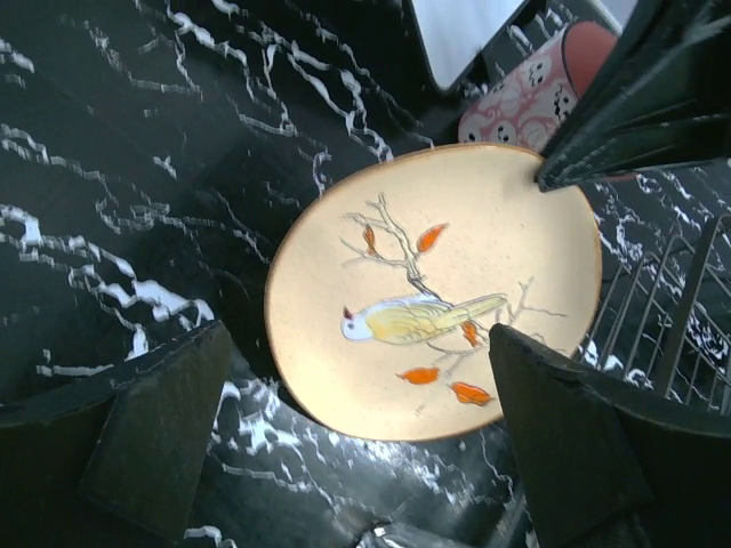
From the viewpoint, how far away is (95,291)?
0.809ft

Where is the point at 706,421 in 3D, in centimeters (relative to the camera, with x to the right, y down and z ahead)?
(5.7, 2.4, 7.4)

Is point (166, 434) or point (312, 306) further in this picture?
point (312, 306)

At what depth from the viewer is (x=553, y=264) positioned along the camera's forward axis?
25.7cm

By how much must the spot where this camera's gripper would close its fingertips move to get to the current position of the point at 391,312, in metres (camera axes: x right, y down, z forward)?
(0.016, 0.000, 0.108)

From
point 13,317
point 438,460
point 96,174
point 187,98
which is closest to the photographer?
point 13,317

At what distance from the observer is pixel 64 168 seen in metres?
0.252

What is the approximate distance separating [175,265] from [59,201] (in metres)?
0.070

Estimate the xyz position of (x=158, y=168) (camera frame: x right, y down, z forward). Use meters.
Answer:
(-0.130, -0.068, 0.275)

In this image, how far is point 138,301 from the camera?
255mm

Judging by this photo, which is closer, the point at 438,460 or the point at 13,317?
the point at 13,317

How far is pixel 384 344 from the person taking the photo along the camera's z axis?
26.2 centimetres

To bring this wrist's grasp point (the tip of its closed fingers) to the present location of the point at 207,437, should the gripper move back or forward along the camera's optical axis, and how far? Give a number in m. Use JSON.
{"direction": "back", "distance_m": 0.024}

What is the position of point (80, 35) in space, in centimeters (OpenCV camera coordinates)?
(-17.6, -14.9, 27.0)

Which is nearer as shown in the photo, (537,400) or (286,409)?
(537,400)

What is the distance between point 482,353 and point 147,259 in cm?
21.2

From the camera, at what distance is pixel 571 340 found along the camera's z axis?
27.6cm

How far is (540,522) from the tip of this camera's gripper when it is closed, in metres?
0.073

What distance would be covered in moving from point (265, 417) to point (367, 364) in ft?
0.237

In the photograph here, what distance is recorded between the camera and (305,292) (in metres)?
0.231

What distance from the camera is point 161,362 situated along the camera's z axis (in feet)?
0.350

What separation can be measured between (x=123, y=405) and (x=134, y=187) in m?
0.220

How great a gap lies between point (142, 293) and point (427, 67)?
245 mm

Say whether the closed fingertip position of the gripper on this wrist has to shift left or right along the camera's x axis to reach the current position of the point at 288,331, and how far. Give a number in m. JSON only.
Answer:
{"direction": "left", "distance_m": 0.040}

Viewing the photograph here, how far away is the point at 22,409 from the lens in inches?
3.04

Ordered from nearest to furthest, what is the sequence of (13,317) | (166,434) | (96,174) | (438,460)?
1. (166,434)
2. (13,317)
3. (96,174)
4. (438,460)

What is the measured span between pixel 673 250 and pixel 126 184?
552mm
